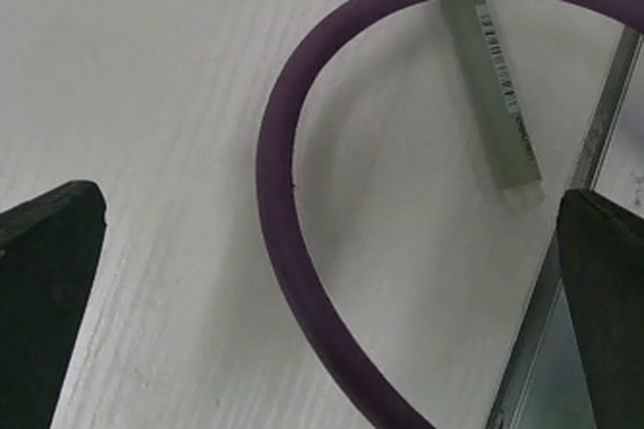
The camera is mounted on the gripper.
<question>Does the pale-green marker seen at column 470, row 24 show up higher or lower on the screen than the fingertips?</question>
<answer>Higher</answer>
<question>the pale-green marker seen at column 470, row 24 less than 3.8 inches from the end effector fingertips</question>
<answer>Yes</answer>
